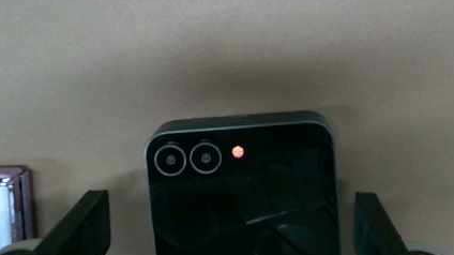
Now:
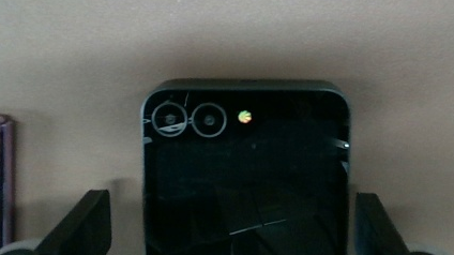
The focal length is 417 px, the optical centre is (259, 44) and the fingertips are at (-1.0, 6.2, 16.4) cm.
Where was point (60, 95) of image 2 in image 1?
[71, 143]
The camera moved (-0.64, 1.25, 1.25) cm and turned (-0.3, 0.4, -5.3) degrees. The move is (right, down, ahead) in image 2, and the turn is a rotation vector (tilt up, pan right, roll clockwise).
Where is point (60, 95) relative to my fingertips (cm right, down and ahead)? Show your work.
Same point in image 1: (71, 143)
Lens distortion: small
With the camera's turn undone = (71, 143) rotated by (0.3, -0.4, 5.3) degrees = (59, 123)
Parallax in y = 123 − 95 = 28 px
Pixels from centre = 123 − 44 = 79 px
Depth = (focal length × move down − pixels from centre × move ahead) / parallax = (417 × 1.25 − 79 × 1.25) / 28 = (521.25 − 98.75) / 28 = 422.5 / 28 = 15.1 cm
Right of the camera = (x − centre x) × depth / focal length = (60 − 259) × 15.1 / 417 = -7.2 cm
Down from the camera = (y − centre y) × depth / focal length = (95 − 44) × 15.1 / 417 = 1.8 cm
From the fingertips = (right, down, depth) − fingertips = (-7.2, 1.8, 15.1) − (-1.0, 6.2, 16.4) = (-6.2, -4.4, -1.3) cm
Is that point where the fingertips would close? no
